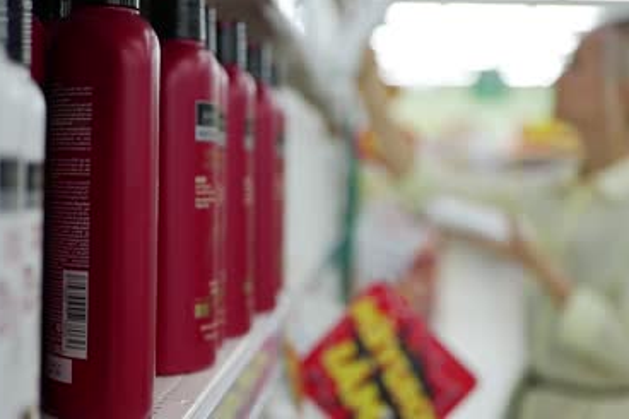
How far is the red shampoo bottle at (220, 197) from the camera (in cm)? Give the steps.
Opposite edges: (214, 8), (222, 343)
Real size ≈ 30.3 cm
Size in pixels = √((222 - 214)² + (343 - 8)²) = 335 px
Focal length ≈ 770 px
Depth = focal length × real size / size in pixels = 770 × 30.3 / 335 = 69.6 cm
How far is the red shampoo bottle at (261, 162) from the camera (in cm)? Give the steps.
Opposite edges: (261, 44), (268, 310)
Real size ≈ 33.7 cm
Size in pixels = √((268 - 261)² + (310 - 44)²) = 266 px
Depth = focal length × real size / size in pixels = 770 × 33.7 / 266 = 97.6 cm
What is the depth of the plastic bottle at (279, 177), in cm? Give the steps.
Opposite edges: (278, 66), (282, 287)
Real size ≈ 30.4 cm
Size in pixels = √((282 - 278)² + (287 - 66)²) = 221 px
Depth = focal length × real size / size in pixels = 770 × 30.4 / 221 = 105.9 cm
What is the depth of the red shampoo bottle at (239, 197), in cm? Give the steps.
Opposite edges: (235, 21), (245, 332)
Real size ≈ 32.8 cm
Size in pixels = √((245 - 235)² + (332 - 21)²) = 311 px
Depth = focal length × real size / size in pixels = 770 × 32.8 / 311 = 81.2 cm
